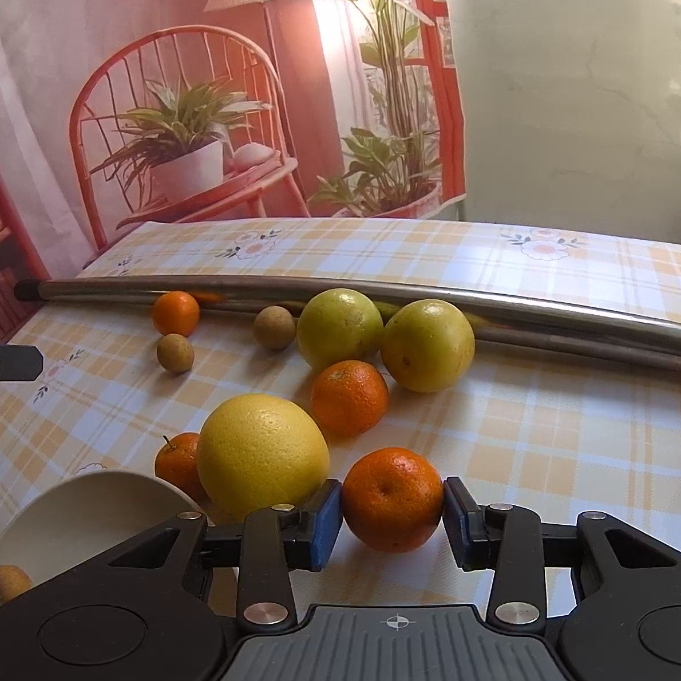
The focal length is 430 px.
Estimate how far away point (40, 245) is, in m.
0.51
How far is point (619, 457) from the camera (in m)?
0.18
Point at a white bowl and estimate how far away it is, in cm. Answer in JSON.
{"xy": [89, 513], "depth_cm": 17.8}
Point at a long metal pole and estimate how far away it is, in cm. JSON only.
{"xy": [509, 320], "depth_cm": 22.3}
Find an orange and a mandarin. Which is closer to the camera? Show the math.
Orange: at (391, 493), depth ≈ 12.2 cm
Mandarin: at (349, 397), depth ≈ 19.5 cm
Compare the depths: 12.2 < 19.5
Answer: orange
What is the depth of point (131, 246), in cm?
48.0
